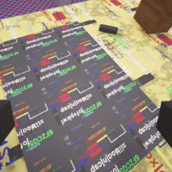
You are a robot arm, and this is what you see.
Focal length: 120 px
**How much more forward travel do the fingers need to be level with the block? (in inches)**
6.7 inches.

**Left or right: which way must the jaws travel to line up with the block?**
Right.

**Say the move that gets the fingers lined up with the nut. (in inches)**
Right: 6.0 inches, up: 1.4 inches.

**With 3.6 inches more along my pointing direction, would I still be short of the nut? Answer yes or no.**
Yes.

